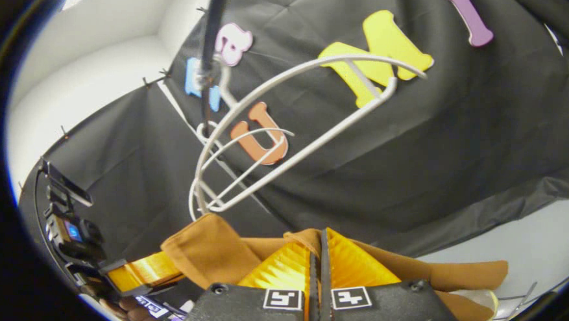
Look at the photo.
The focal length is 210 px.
Depth estimate for the spot at pixel (270, 25), please. In millimetres, please. Roughly is fine. 716 millimetres
From the camera, how far is the spot at pixel (307, 316), in millimetres? Roughly is fine. 61 millimetres
Is the gap between the camera and the spot at pixel (181, 162) smaller than 500 millimetres? No
